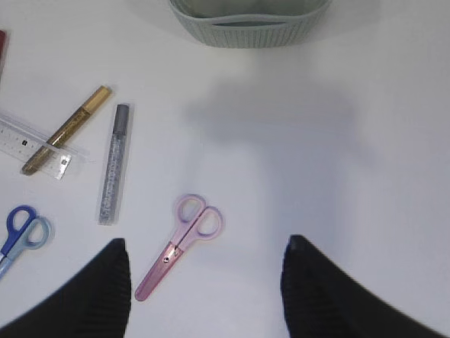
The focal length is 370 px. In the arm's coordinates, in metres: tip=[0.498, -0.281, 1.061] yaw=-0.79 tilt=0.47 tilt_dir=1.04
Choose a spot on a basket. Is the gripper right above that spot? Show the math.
Basket: at (248, 19)
Spot straight below the gripper: (232, 198)
Offset right in the picture: about 0.017 m
Offset up in the picture: about 0.155 m
Picture right, in the arm's axes = (cos(yaw), sin(yaw)) = (cos(-0.79), sin(-0.79)) = (0.704, -0.710)
Picture up, in the arm's axes = (-sin(yaw), cos(yaw)) = (0.710, 0.704)
Move = offset right * picture right + offset up * picture up = 0.017 * (0.704, -0.710) + 0.155 * (0.710, 0.704) = (0.122, 0.097) m
Target = tip + move = (0.498, -0.281) + (0.122, 0.097) = (0.620, -0.184) m
Length of the move = sqrt(0.122^2 + 0.097^2) = 0.156 m
Lined up (within 0.02 m)? 0.156 >= 0.02, so no
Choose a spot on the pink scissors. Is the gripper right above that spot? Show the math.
Pink scissors: at (178, 255)
Spot straight below the gripper: (232, 198)
Offset right in the picture: about -0.056 m
Offset up in the picture: about -0.059 m
Picture right, in the arm's axes = (cos(yaw), sin(yaw)) = (cos(-0.79), sin(-0.79)) = (0.704, -0.710)
Picture up, in the arm's axes = (-sin(yaw), cos(yaw)) = (0.710, 0.704)
Move = offset right * picture right + offset up * picture up = -0.056 * (0.704, -0.710) + (-0.059) * (0.710, 0.704) = (-0.081, -0.002) m
Target = tip + move = (0.498, -0.281) + (-0.081, -0.002) = (0.417, -0.283) m
Length of the move = sqrt((-0.081)^2 + (-0.002)^2) = 0.081 m
Lined up (within 0.02 m)? 0.081 >= 0.02, so no
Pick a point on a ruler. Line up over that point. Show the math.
Ruler: at (14, 138)
Spot straight below the gripper: (232, 198)
Offset right in the picture: about -0.236 m
Offset up in the picture: about 0.066 m
Picture right, in the arm's axes = (cos(yaw), sin(yaw)) = (cos(-0.79), sin(-0.79)) = (0.704, -0.710)
Picture up, in the arm's axes = (-sin(yaw), cos(yaw)) = (0.710, 0.704)
Move = offset right * picture right + offset up * picture up = -0.236 * (0.704, -0.710) + 0.066 * (0.710, 0.704) = (-0.119, 0.214) m
Target = tip + move = (0.498, -0.281) + (-0.119, 0.214) = (0.379, -0.067) m
Length of the move = sqrt((-0.119)^2 + 0.214^2) = 0.245 m
Lined up already (within 0.02 m)? 0.245 >= 0.02, so no
